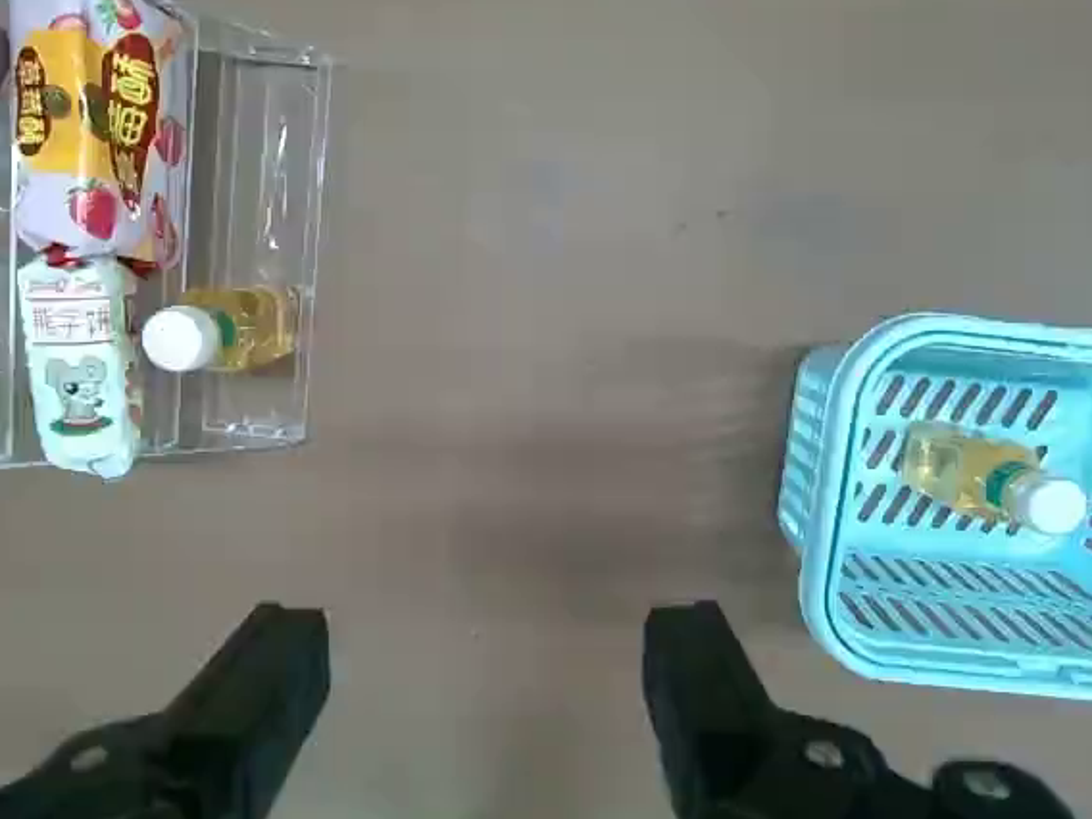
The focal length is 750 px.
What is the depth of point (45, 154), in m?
0.43
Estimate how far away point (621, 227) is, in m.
0.61
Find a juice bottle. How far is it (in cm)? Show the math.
Pixel: (987, 477)
Edges: (985, 516), (1006, 440)
Size in pixels = √((1006 − 985)² + (516 − 440)²) = 79 px
Real size ≈ 5.9 cm
Distance from the camera = focal length × real size / size in pixels = 750 × 5.9 / 79 = 56.0 cm
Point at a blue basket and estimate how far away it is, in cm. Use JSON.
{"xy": [923, 593], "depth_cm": 56.4}
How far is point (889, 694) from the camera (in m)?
0.67
